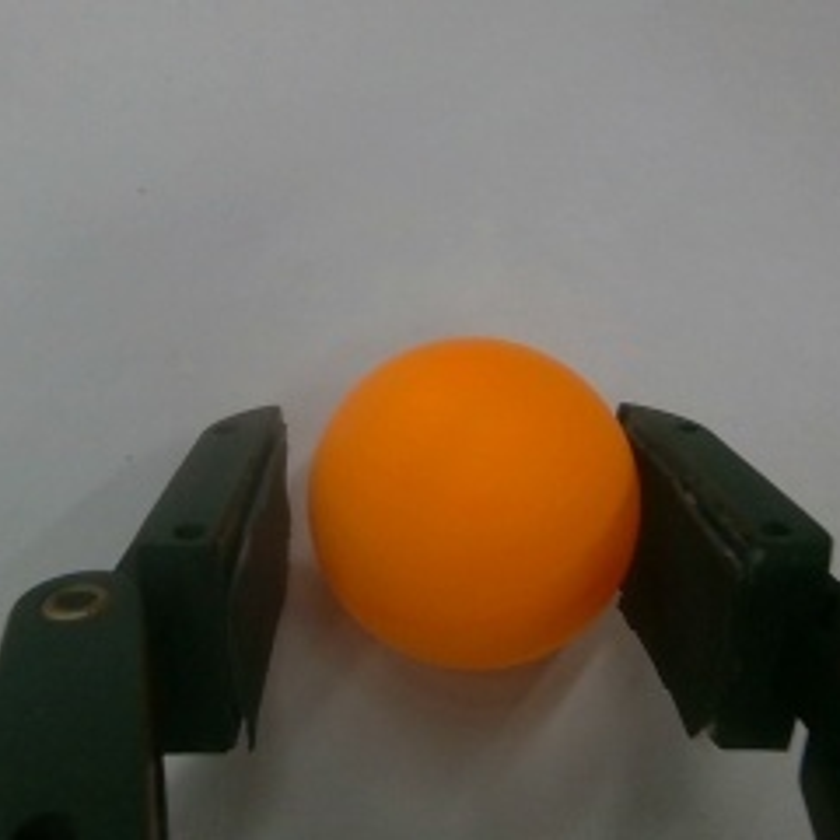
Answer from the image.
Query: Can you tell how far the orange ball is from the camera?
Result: 2.7 inches
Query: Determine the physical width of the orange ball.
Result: 1.3 inches
